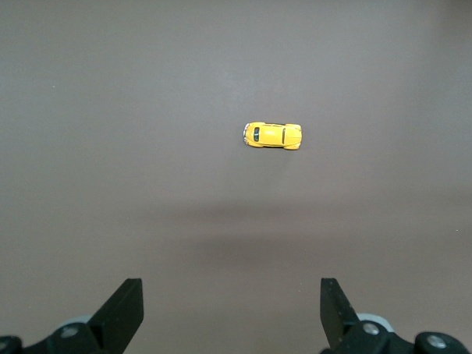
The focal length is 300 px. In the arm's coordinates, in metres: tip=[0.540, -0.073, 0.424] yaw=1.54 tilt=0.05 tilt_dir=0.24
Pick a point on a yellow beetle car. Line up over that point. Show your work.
Yellow beetle car: pixel (259, 135)
Where the gripper would land: (243, 171)
Error right in the image ≈ 0.031 m
Error up in the image ≈ 0.070 m
Image right, in the arm's axes = (cos(yaw), sin(yaw)) = (cos(1.54), sin(1.54)) = (0.031, 1.000)
Image up, in the arm's axes = (-sin(yaw), cos(yaw)) = (-1.000, 0.031)
Move = error right × image right + error up × image up = 0.031 × (0.031, 1.000) + 0.070 × (-1.000, 0.031) = (-0.069, 0.033) m
Goal = tip + move = (0.540, -0.073) + (-0.069, 0.033) = (0.471, -0.040) m
Distance to move = √((-0.069)² + 0.033²) = 0.076 m
Lined up to begin with (within 0.02 m)? 0.076 ≥ 0.02, so no
